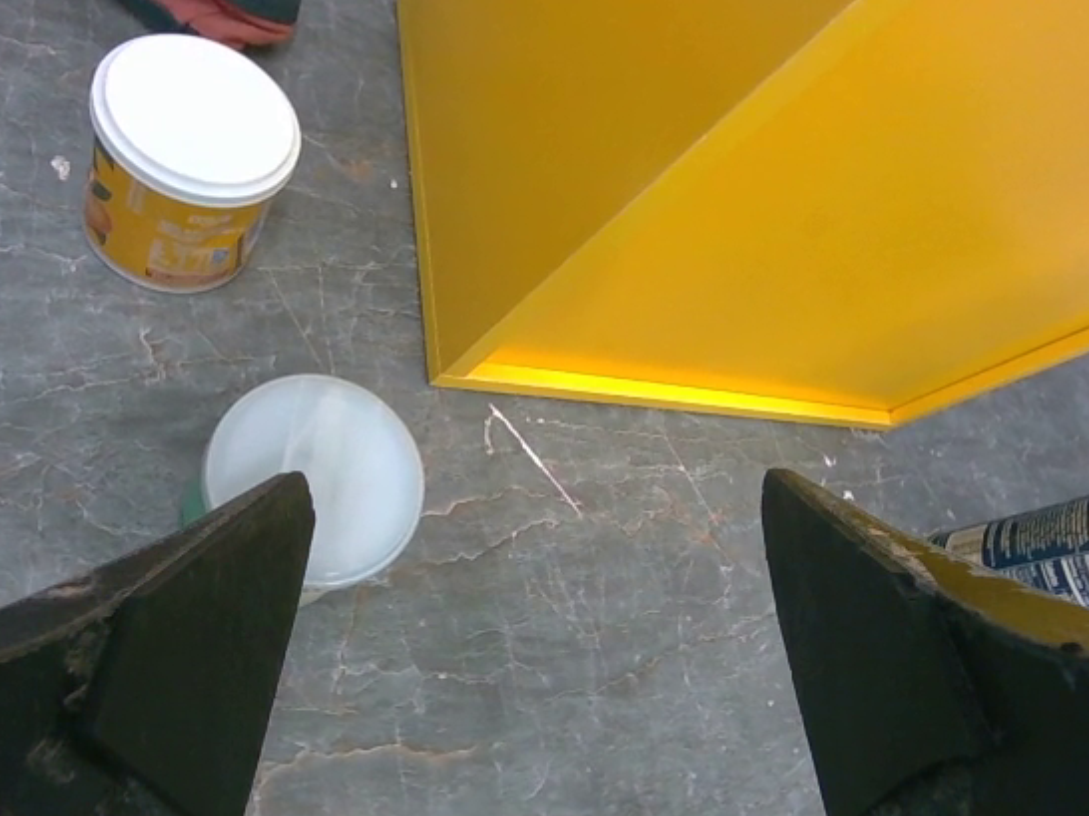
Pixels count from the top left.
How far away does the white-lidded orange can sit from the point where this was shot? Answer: about 10.1 inches
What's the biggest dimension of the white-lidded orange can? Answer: about 3.7 inches
